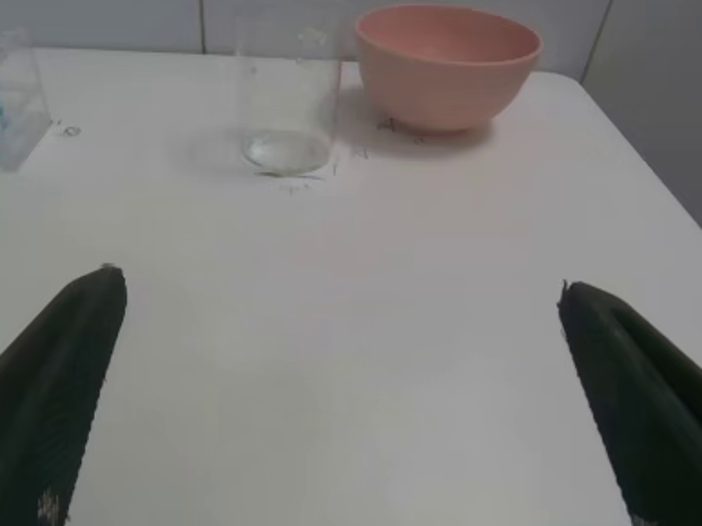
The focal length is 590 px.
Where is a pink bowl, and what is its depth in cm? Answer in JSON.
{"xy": [461, 49], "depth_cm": 52.2}
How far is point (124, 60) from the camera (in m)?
0.594
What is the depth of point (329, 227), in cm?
38.7
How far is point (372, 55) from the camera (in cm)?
44.2
